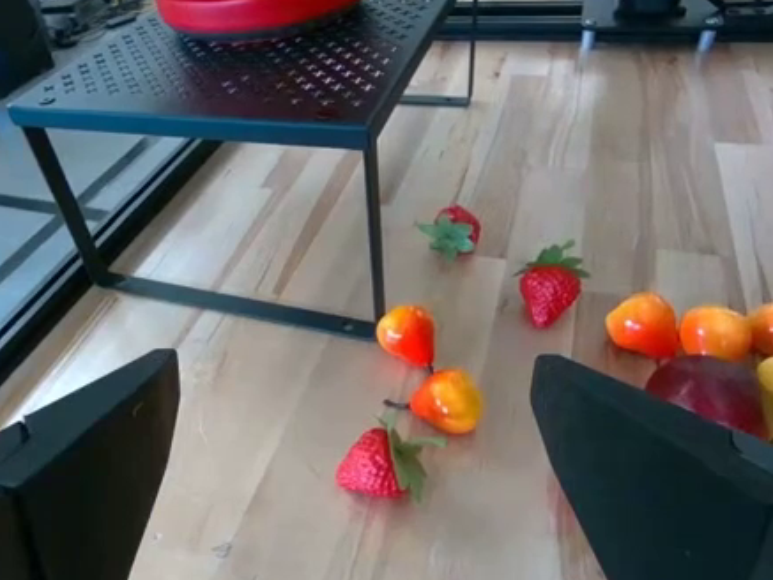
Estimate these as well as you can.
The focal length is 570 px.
For the strawberry near <551, 274> to be kept by the crop, which half of the frame should be trimmed off, left or right?
Answer:
left
Which way should the strawberry near <551, 274> slide to reach the nearer side edge of the photo, left or right?
Answer:
right
